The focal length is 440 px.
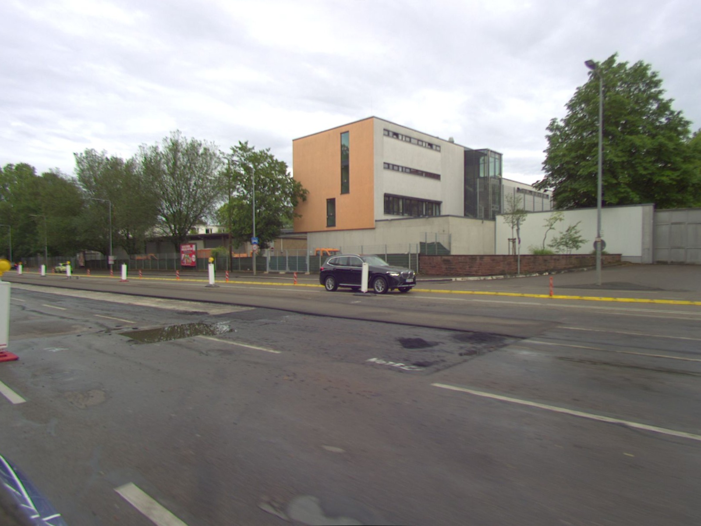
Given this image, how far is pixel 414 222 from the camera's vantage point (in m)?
37.5

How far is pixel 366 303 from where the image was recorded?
1464cm

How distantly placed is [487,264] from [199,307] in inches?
766

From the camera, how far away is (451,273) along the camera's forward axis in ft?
99.6

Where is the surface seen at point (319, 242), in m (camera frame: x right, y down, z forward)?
(-3.26, -2.11, 46.35)

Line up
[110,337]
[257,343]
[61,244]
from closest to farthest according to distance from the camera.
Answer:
[110,337], [257,343], [61,244]

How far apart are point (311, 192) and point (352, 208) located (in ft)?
21.4

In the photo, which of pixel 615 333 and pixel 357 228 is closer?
pixel 615 333

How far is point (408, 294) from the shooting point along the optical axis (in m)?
18.1

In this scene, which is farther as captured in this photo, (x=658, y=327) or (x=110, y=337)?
(x=110, y=337)

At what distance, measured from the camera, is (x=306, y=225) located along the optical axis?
4761cm

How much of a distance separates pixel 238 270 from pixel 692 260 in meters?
40.0

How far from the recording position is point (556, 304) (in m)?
13.1

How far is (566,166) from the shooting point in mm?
35253

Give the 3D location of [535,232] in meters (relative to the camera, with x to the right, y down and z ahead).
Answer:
(16.30, -2.62, 38.01)

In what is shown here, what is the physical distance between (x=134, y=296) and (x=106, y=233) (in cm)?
4943

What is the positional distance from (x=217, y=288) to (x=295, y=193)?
24821 mm

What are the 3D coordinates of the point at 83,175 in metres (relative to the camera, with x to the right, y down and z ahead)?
(-42.79, -13.72, 71.28)

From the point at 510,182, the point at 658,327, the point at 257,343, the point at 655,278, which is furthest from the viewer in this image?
the point at 510,182

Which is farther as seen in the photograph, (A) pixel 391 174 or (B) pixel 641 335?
(A) pixel 391 174

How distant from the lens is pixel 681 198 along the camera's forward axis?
33760 mm

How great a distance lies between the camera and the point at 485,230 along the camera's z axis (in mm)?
39376

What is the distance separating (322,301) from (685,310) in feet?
34.5
